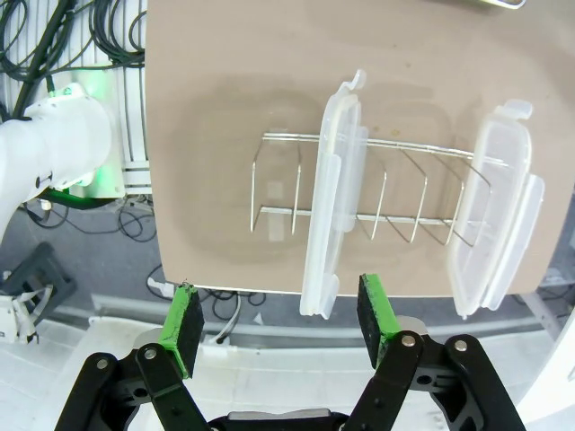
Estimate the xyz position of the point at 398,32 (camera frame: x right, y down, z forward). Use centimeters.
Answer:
(11.7, -20.6, 30.2)

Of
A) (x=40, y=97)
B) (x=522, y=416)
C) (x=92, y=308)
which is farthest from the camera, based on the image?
(x=92, y=308)

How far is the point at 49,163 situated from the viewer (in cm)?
34.9

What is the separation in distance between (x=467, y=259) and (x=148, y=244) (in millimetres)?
1453

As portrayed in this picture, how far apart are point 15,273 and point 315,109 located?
1.81 m

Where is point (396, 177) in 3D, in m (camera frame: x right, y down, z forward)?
(0.123, -0.052, 0.366)

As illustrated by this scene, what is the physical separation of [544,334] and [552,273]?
542 millimetres

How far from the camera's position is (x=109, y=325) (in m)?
1.57

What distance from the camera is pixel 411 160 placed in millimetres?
357

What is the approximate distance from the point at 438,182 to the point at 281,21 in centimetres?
25.9

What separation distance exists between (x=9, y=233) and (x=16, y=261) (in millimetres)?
198

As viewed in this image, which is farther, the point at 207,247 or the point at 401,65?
the point at 207,247

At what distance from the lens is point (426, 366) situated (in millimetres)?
89

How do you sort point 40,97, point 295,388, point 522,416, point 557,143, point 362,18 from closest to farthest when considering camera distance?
point 362,18 → point 557,143 → point 40,97 → point 522,416 → point 295,388

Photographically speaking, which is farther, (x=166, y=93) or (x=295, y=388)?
(x=295, y=388)

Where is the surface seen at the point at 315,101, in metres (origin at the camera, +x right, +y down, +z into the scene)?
(0.026, -0.129, 0.336)

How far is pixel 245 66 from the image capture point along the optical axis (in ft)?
1.06

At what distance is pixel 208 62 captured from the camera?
32.1cm

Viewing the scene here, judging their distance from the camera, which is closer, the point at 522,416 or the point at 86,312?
the point at 522,416

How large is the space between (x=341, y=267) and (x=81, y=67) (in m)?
0.52

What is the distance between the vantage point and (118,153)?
498 mm

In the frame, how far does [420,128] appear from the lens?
343mm

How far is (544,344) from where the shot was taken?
1.53 m
